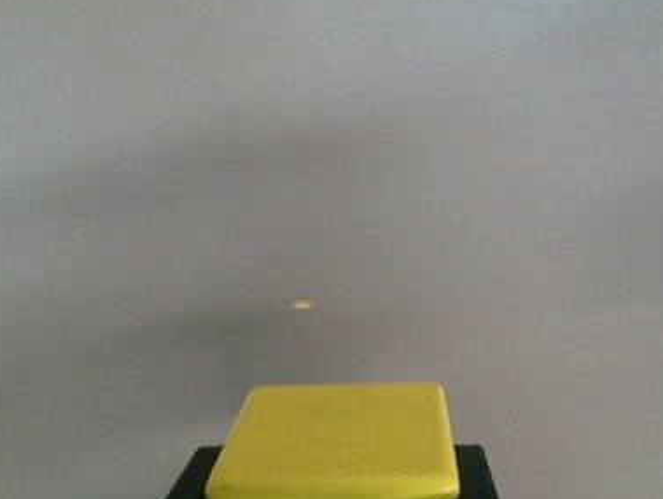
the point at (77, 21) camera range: 315 mm.
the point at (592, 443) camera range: 356 mm.
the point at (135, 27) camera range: 314 mm.
